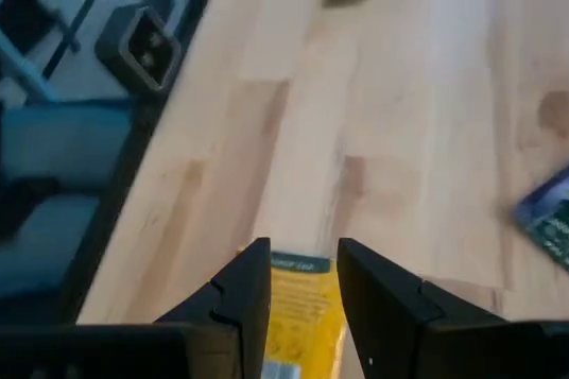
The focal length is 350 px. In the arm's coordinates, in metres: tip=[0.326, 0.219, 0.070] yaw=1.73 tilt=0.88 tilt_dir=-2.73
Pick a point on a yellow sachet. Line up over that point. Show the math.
Yellow sachet: pixel (296, 308)
Spot straight below the gripper: (343, 296)
Offset right in the picture ≈ -0.023 m
Offset up in the picture ≈ -0.005 m
Picture right, in the arm's axes = (cos(yaw), sin(yaw)) = (cos(1.73), sin(1.73)) = (-0.159, 0.987)
Picture up, in the arm's axes = (-sin(yaw), cos(yaw)) = (-0.987, -0.159)
Move = offset right × picture right + offset up × picture up = -0.023 × (-0.159, 0.987) + (-0.005) × (-0.987, -0.159) = (0.009, -0.022) m
New position = tip + move = (0.326, 0.219) + (0.009, -0.022) = (0.335, 0.197) m
Distance to move = √(0.009² + (-0.022)²) = 0.024 m
Lined up already (within 0.02 m)? 0.024 ≥ 0.02, so no
